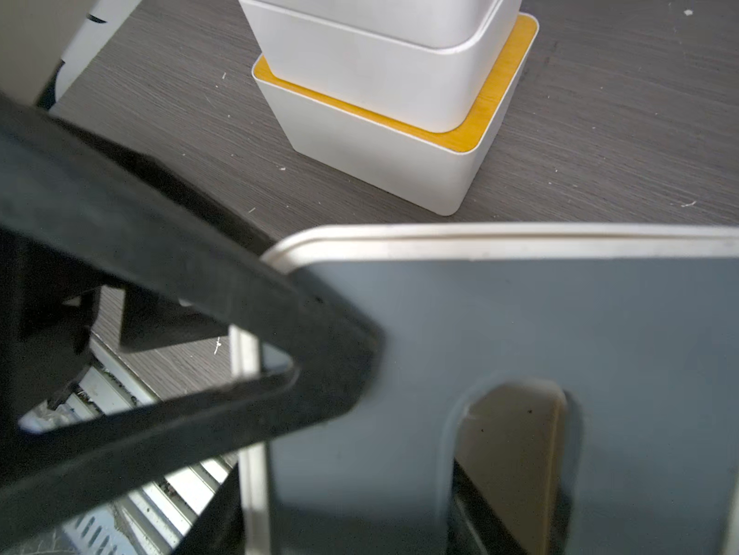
Need the left-right offset of the wider yellow-lidded box at (485, 120) wrt the fingertips.
right: 8.8 cm
Along the gripper's forward direction, how far do the fingertips have left to the wider yellow-lidded box at (485, 120)?
17.6 cm
how far up or down should you move the gripper, in its own frame, to line up on the wider yellow-lidded box at (485, 120)?
up: 8.4 cm
